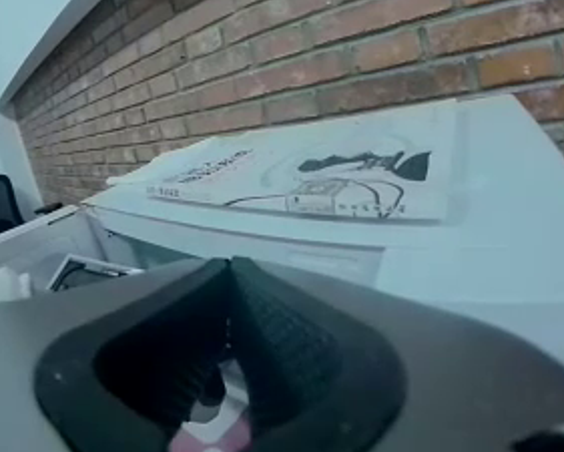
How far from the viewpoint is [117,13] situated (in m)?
0.62

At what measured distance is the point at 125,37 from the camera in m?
0.66

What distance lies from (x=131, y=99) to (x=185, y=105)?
0.25m

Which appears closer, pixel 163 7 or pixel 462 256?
pixel 462 256

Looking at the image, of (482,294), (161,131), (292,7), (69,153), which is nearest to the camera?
(482,294)

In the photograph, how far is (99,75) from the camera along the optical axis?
80.9 cm

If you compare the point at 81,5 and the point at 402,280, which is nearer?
the point at 402,280

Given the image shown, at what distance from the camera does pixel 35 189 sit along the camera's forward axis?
1919mm

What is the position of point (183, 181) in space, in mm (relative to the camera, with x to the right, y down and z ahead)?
(-86, -36, 258)

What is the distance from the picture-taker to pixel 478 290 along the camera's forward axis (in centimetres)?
10.5

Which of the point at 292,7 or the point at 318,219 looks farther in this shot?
the point at 292,7

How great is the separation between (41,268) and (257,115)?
454 millimetres

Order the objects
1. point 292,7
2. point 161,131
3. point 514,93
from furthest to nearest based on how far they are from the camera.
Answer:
1. point 161,131
2. point 292,7
3. point 514,93

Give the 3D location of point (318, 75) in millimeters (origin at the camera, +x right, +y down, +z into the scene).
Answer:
(68, -248, 470)

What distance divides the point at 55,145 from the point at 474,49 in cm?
178.2

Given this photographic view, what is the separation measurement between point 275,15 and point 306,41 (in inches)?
3.03

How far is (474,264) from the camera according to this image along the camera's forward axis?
11.4cm

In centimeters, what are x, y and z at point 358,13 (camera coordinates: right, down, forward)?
(12.9, -31.2, 38.4)

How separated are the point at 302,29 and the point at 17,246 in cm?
51.5

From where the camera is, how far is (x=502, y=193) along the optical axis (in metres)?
0.14

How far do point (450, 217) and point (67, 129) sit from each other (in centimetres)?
150.6

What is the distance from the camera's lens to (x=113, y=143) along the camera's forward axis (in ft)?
3.10

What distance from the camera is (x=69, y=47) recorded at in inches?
33.13
